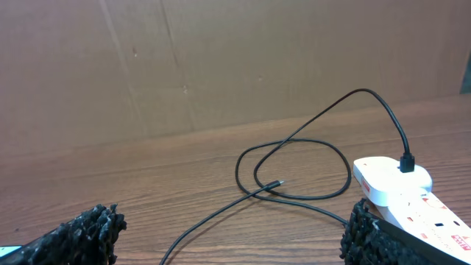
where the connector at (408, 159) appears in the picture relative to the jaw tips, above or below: above
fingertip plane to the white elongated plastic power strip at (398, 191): 14 cm
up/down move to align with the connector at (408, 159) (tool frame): 7 cm down
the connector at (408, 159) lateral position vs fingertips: 20 cm to the right
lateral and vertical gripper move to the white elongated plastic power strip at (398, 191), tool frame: 18 cm to the right, 10 cm down
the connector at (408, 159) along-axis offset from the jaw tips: 16 cm
